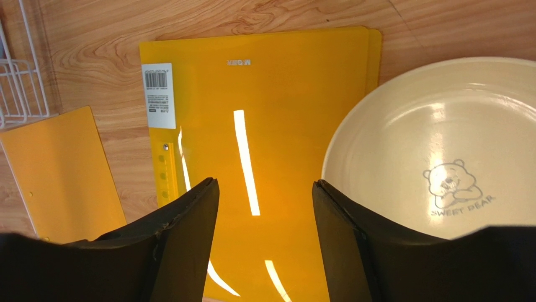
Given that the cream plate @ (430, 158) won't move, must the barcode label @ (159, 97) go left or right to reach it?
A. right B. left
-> A
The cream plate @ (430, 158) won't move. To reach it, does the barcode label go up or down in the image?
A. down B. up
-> A
